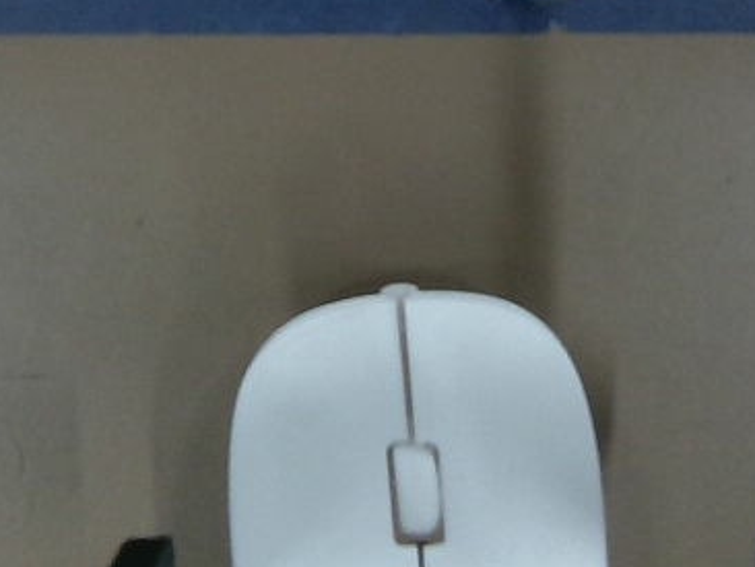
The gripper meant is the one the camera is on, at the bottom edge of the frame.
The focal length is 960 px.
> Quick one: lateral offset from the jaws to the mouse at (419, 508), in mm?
7 millimetres left
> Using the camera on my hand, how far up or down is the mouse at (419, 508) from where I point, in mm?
15 millimetres up
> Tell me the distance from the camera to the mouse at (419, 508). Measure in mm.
142 millimetres
